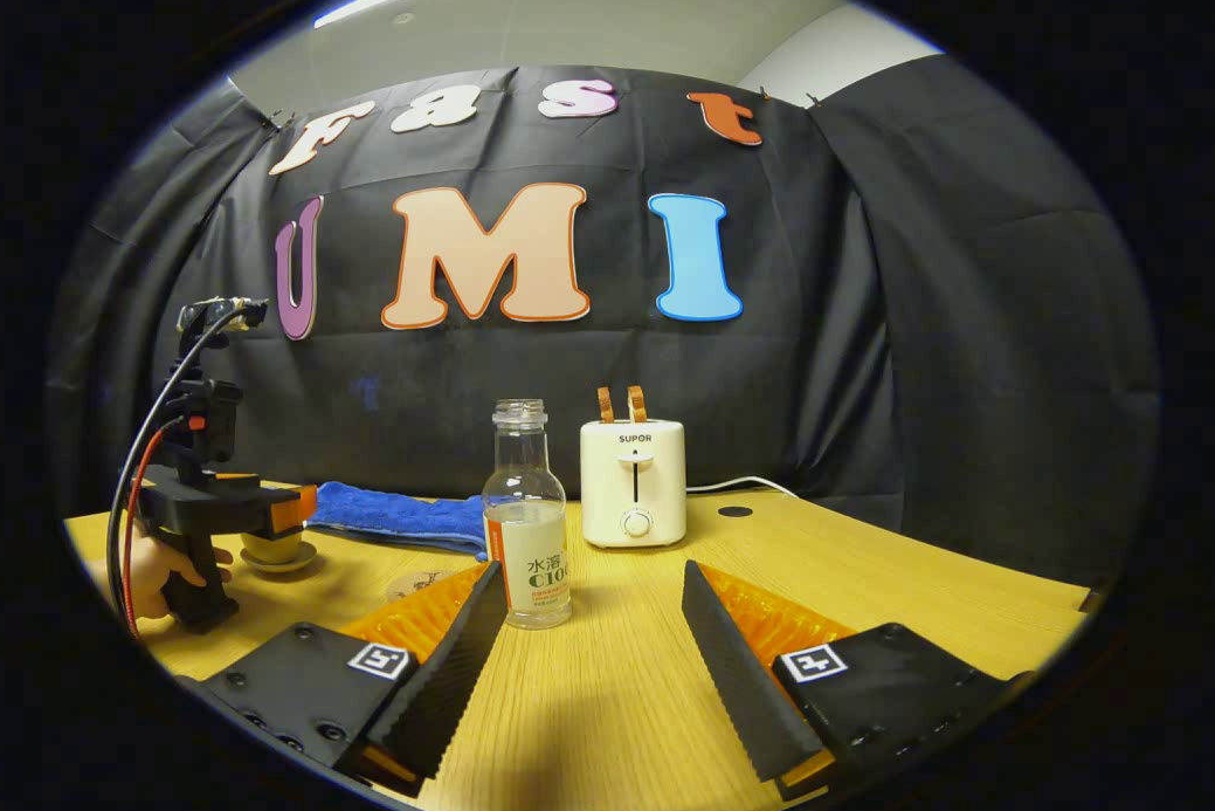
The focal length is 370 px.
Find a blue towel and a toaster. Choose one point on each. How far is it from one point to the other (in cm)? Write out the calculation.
Blue towel: pixel (408, 522), depth ≈ 41.4 cm
Toaster: pixel (632, 452), depth ≈ 43.7 cm
Difference across the image ≈ 30.5 cm
Depth difference = 43.7 - 41.4 = 2.3 cm
Total distance = √(difference across the image² + depth difference²) = √(30.5² + 2.3²) = 30.6 cm
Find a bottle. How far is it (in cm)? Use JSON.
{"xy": [523, 489], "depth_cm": 26.6}
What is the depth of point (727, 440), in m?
0.703
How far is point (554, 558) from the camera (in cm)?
26.6
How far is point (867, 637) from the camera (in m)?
0.063
